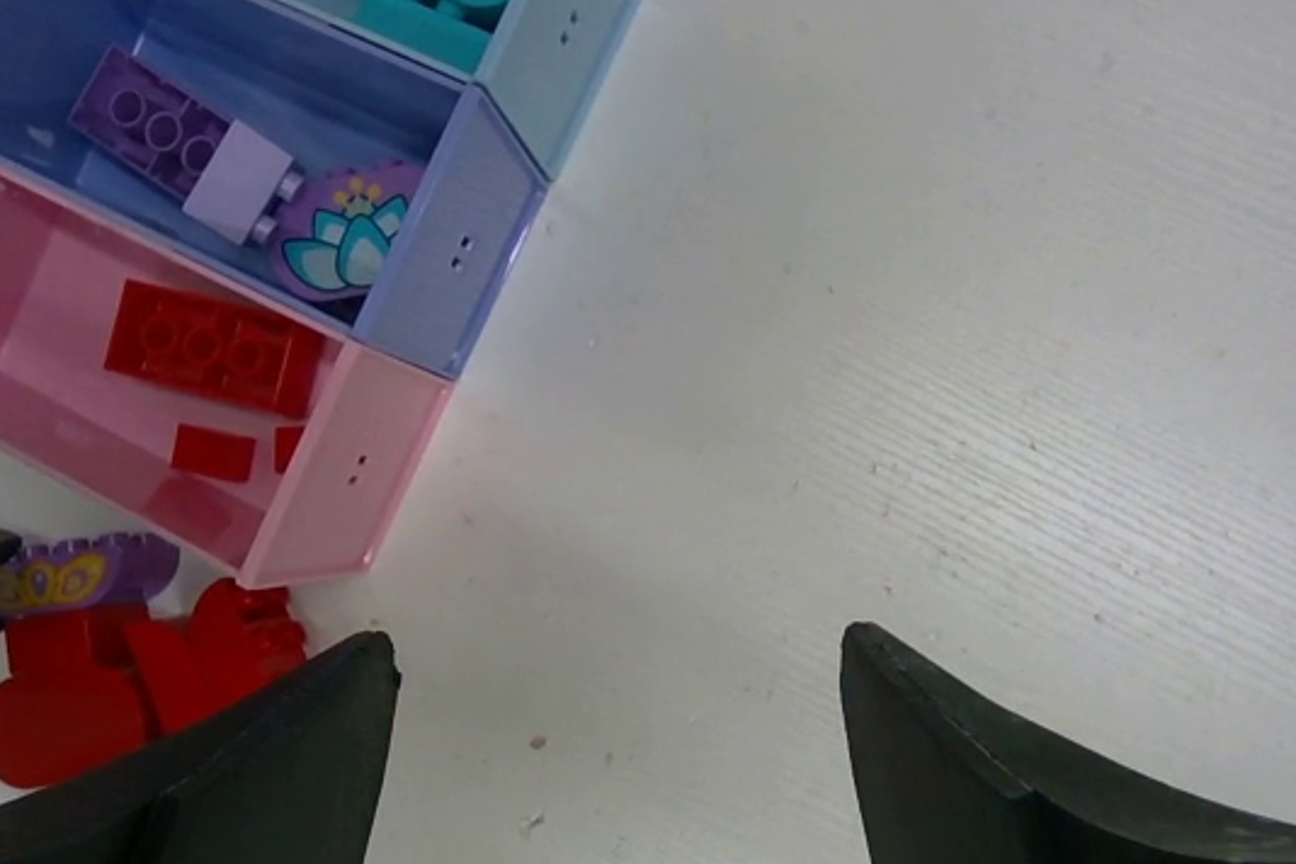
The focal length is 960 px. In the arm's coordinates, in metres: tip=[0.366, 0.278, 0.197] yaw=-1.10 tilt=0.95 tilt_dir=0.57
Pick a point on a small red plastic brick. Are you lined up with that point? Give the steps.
Small red plastic brick: pixel (212, 455)
Spot straight below the gripper: (708, 616)
Gap right in the picture: about -0.169 m
Gap up in the picture: about 0.057 m
Picture right, in the arm's axes = (cos(yaw), sin(yaw)) = (cos(-1.10), sin(-1.10)) = (0.454, -0.891)
Picture up, in the arm's axes = (-sin(yaw), cos(yaw)) = (0.891, 0.454)
Move = gap right * picture right + gap up * picture up = -0.169 * (0.454, -0.891) + 0.057 * (0.891, 0.454) = (-0.026, 0.176) m
Goal = tip + move = (0.366, 0.278) + (-0.026, 0.176) = (0.340, 0.454) m
Distance to move = sqrt((-0.026)^2 + 0.176^2) = 0.178 m
Lined up (within 0.02 m)? 0.178 >= 0.02, so no
